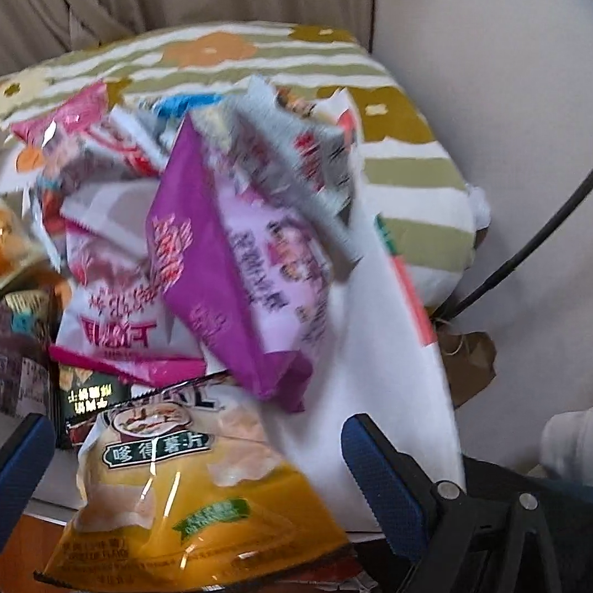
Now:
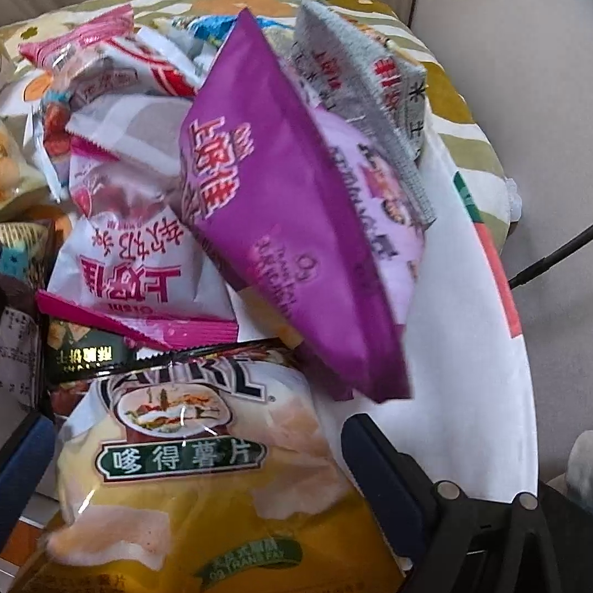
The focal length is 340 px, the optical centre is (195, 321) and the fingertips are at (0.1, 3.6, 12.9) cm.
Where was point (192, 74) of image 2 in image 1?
[157, 155]
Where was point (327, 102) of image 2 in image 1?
[259, 179]
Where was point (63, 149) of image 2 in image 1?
[59, 227]
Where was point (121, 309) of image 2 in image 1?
[114, 355]
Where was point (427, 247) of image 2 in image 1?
[356, 281]
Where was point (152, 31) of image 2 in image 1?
[123, 110]
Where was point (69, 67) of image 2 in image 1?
[57, 157]
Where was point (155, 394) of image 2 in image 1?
[138, 411]
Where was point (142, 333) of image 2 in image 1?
[132, 374]
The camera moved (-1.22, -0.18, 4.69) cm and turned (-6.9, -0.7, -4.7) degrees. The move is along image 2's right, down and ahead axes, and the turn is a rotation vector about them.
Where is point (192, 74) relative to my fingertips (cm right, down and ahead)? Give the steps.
In image 1: (157, 155)
Lens distortion: too large to triangulate
Depth by eye ≈ 15.6 cm
Right of the camera ≈ -0.2 cm
Down from the camera ≈ -14.0 cm
From the fingertips = (right, down, depth) - fingertips = (-0.2, -14.0, 15.6) - (0.1, 3.6, 12.9) = (-0.3, -17.6, 2.7) cm
Between the fingers? no
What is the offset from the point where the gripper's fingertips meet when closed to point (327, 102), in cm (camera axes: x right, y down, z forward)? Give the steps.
In image 1: (259, 179)
Lens distortion: too large to triangulate
Depth by eye ≈ 12.1 cm
Right of the camera ≈ 5.9 cm
Down from the camera ≈ -9.8 cm
From the fingertips = (right, down, depth) - fingertips = (5.9, -9.8, 12.1) - (0.1, 3.6, 12.9) = (5.8, -13.4, -0.8) cm
Between the fingers? no
